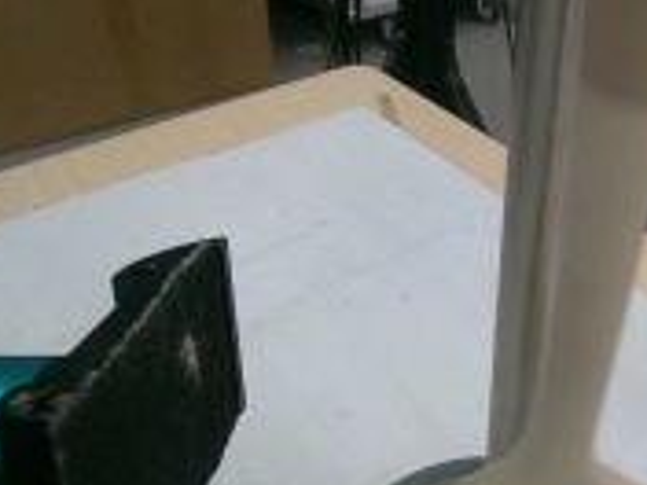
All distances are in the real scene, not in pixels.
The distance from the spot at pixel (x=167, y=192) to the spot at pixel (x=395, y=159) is 164 millimetres.
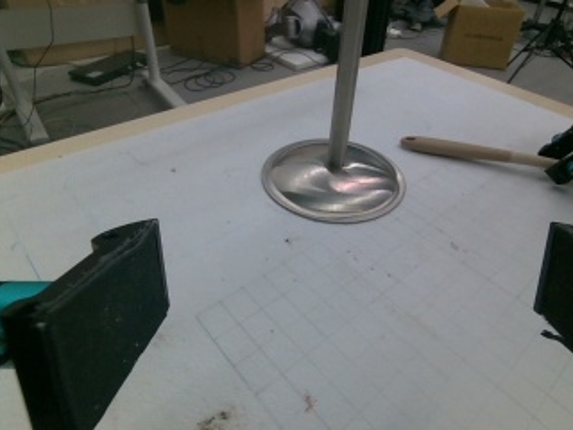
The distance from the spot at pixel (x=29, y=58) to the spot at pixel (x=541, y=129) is 2548 millimetres.
